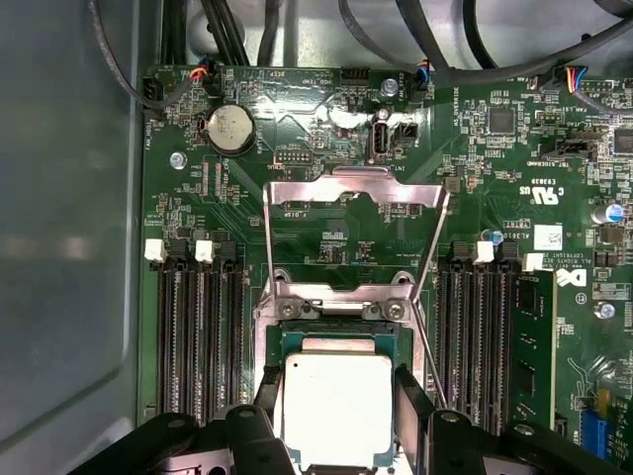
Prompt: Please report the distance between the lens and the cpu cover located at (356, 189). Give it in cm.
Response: about 12.8 centimetres

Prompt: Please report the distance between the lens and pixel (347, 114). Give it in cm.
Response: about 17.7 centimetres

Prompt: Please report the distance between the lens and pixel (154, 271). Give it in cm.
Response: about 17.3 centimetres

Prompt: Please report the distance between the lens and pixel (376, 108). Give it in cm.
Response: about 17.7 centimetres

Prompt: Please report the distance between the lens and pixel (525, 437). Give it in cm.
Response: about 9.8 centimetres

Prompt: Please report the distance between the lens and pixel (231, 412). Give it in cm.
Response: about 10.8 centimetres

